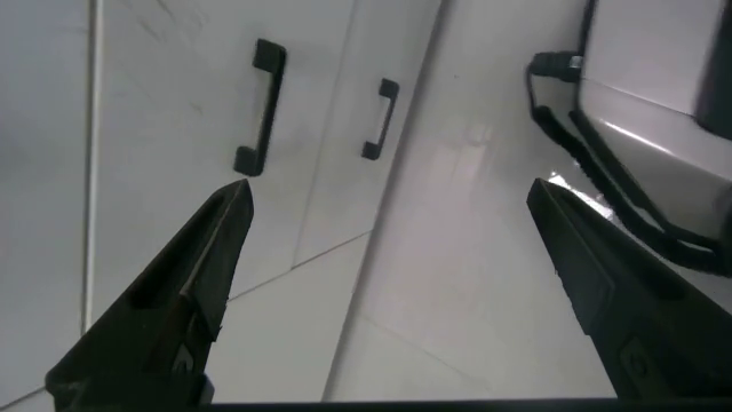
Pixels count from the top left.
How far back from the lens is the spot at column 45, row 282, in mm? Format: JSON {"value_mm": 228}
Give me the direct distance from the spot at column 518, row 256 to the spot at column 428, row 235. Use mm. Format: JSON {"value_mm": 163}
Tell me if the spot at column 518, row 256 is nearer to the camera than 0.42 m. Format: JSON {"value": false}
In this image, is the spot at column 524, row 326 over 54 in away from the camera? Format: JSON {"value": false}
